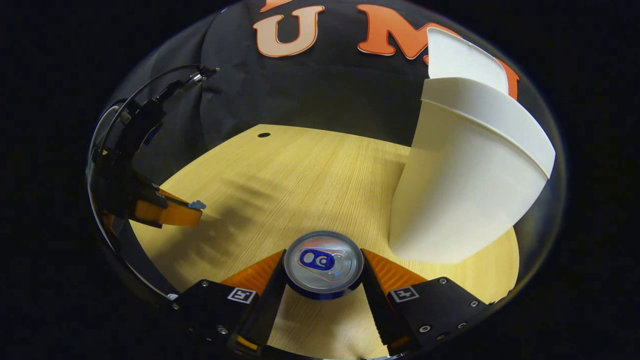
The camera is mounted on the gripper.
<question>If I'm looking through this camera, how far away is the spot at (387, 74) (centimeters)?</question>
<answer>36.3</answer>
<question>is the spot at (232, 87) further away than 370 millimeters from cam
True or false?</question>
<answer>True.</answer>
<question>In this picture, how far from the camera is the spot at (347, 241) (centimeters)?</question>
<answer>12.3</answer>
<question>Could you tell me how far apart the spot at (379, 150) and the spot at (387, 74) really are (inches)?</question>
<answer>11.9</answer>
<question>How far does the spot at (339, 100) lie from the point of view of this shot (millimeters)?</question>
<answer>509</answer>
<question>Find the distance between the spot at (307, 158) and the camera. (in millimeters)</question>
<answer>460</answer>
